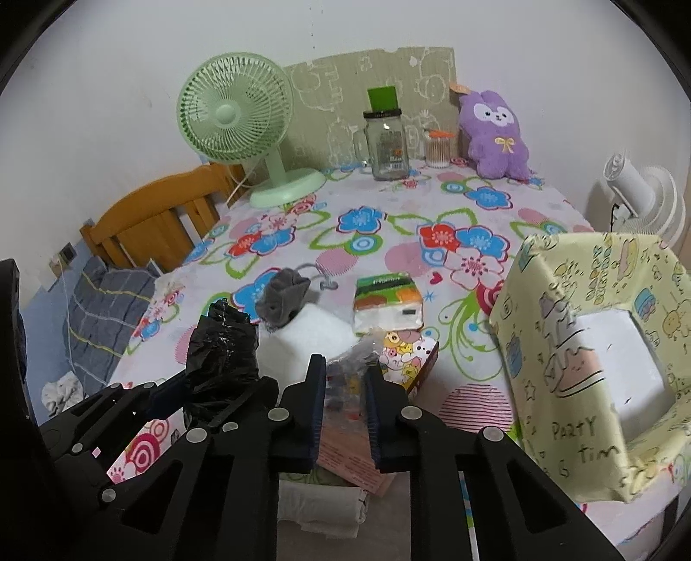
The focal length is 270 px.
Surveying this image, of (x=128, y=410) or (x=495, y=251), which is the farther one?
(x=495, y=251)

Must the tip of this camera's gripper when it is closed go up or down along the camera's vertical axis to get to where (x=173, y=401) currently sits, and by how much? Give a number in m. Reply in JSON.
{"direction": "down", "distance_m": 0.021}

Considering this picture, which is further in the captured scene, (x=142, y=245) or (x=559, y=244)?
(x=142, y=245)

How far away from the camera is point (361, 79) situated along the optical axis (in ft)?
1.436

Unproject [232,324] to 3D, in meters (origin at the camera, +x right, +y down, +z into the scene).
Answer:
(-0.060, 0.015, 0.135)

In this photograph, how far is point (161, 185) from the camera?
0.617m

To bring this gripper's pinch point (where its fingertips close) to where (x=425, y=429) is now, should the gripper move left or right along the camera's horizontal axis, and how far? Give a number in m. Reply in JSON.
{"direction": "right", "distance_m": 0.023}

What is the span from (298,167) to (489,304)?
56.6cm

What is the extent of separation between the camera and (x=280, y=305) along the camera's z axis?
218 mm

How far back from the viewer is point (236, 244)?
41.1 centimetres

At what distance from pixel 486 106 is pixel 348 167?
0.352 metres

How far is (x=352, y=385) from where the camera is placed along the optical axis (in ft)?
0.367

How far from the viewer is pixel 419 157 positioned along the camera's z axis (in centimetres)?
54.1

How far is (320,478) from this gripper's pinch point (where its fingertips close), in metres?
0.093

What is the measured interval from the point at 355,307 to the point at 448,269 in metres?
0.131

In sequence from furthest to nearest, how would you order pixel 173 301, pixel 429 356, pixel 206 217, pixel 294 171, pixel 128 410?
1. pixel 206 217
2. pixel 294 171
3. pixel 173 301
4. pixel 429 356
5. pixel 128 410

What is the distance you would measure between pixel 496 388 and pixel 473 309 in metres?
0.082

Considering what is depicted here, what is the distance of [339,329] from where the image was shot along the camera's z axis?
0.705ft

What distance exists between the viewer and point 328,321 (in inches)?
8.75

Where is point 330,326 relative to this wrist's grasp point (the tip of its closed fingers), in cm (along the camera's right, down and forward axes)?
(-1.2, -1.2, 8.9)

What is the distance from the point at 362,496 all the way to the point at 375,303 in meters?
0.135

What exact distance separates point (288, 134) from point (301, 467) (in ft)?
2.179

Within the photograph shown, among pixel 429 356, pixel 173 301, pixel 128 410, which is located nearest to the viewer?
pixel 128 410

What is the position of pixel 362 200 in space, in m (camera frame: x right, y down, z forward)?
(0.032, -0.160, 0.427)

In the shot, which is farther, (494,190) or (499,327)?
(494,190)

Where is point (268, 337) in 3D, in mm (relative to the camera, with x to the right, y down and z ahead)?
(-63, 35, 218)

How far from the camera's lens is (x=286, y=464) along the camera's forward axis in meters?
0.064
